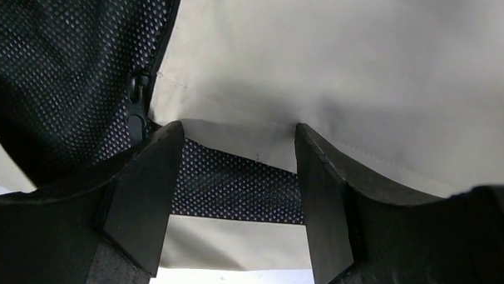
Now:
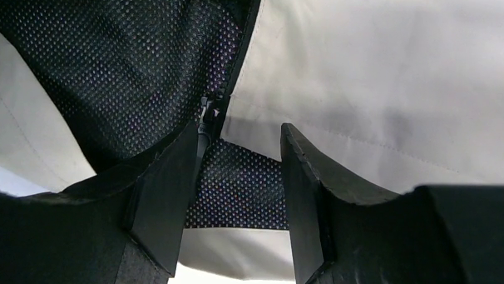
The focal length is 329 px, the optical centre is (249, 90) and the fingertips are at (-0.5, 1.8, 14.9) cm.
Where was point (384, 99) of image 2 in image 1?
[315, 84]
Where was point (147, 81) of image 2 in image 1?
[67, 57]
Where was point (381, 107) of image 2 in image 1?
[312, 92]
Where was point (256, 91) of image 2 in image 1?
[183, 70]
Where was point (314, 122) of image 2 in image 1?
[245, 107]
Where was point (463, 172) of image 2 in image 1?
[395, 163]
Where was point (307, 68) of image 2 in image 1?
[235, 48]
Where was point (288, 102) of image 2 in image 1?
[216, 83]
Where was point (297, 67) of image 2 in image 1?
[225, 45]
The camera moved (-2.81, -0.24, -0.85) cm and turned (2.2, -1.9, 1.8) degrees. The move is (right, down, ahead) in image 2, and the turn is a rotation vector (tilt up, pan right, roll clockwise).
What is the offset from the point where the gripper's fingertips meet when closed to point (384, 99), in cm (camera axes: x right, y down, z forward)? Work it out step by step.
Match in image 1: (315, 84)
Lens distortion: small
Corrected for the turn = (315, 84) rotated by (-2.2, 1.9, -1.8) degrees = (326, 94)
Disparity in x = 326 - 384 = -58 px
Pixels from centre = 326 - 249 = 77 px
Depth = (focal length * move right - pixels from centre * move ahead) / disparity = (329 * (-2.81) - 77 * (-0.85)) / (-58) = (-924.49 - (-65.45)) / (-58) = -859.04 / (-58) = 14.8 cm
Right of the camera = (x - centre x) * depth / focal length = (384 - 249) * 14.8 / 329 = 6.1 cm
Down from the camera = (y - centre y) * depth / focal length = (99 - 90) * 14.8 / 329 = 0.4 cm
Offset = (right, down, depth) - fingertips = (6.1, 0.4, 14.8) - (-0.5, 1.8, 14.9) = (6.6, -1.4, -0.1) cm
If I closed now, would that point be between the fingertips? no
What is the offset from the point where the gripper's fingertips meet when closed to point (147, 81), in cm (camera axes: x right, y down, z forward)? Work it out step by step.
Match in image 1: (67, 57)
Lens distortion: small
Corrected for the turn = (67, 57) rotated by (-2.2, 1.9, -1.8) degrees = (81, 76)
Disparity in x = 81 - 147 = -66 px
Pixels from centre = 81 - 249 = -168 px
Depth = (focal length * move right - pixels from centre * move ahead) / disparity = (329 * (-2.81) - (-168) * (-0.85)) / (-66) = (-924.49 - 142.8) / (-66) = -1067.29 / (-66) = 16.2 cm
Right of the camera = (x - centre x) * depth / focal length = (147 - 249) * 16.2 / 329 = -5.0 cm
Down from the camera = (y - centre y) * depth / focal length = (81 - 90) * 16.2 / 329 = -0.4 cm
Offset = (right, down, depth) - fingertips = (-5.0, -0.4, 16.2) - (-0.5, 1.8, 14.9) = (-4.5, -2.2, 1.3) cm
If I closed now, would that point be between the fingertips? no
